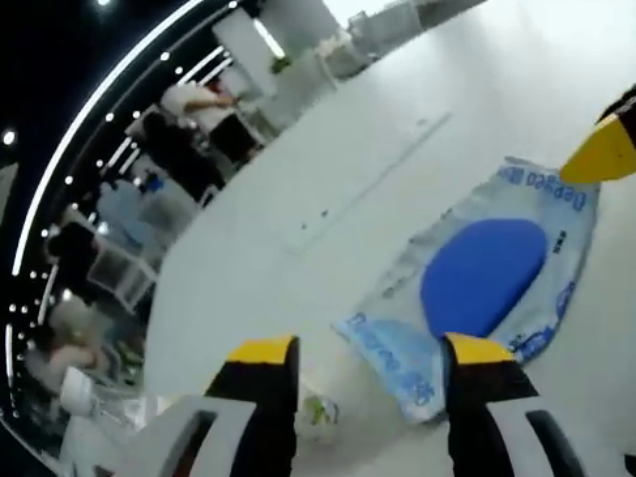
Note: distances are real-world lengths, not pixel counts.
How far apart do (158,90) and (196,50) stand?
1.16 meters

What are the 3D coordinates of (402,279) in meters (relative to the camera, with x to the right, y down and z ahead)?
(0.065, 0.032, 0.205)

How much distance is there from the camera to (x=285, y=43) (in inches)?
192.82

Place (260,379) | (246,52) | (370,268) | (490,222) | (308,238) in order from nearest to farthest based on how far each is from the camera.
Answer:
(260,379) < (490,222) < (370,268) < (308,238) < (246,52)

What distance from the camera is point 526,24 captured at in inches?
15.31

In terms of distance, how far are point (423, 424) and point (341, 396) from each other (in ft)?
0.23

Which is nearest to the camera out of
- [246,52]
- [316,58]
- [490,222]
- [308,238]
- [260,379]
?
[260,379]

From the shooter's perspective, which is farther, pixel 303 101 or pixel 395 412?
pixel 303 101

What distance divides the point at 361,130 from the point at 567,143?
366 mm

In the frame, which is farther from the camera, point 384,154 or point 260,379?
point 384,154

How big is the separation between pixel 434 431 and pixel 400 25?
2602mm

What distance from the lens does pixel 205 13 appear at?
10.973ft

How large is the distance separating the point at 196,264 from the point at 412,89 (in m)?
0.60

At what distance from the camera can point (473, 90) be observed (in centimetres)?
33.6

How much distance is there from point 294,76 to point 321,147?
1628mm

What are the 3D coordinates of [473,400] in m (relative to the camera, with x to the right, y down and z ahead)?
(0.041, 0.048, 0.060)

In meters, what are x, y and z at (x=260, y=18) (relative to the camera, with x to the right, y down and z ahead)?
(-1.552, -4.793, 4.687)

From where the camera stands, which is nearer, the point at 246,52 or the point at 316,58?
the point at 316,58

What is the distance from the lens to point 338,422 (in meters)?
0.18

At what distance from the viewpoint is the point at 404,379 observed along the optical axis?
15.1 centimetres

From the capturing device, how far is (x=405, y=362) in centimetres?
16.1

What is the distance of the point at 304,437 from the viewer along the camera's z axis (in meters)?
0.14

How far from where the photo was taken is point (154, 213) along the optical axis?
228.9 centimetres
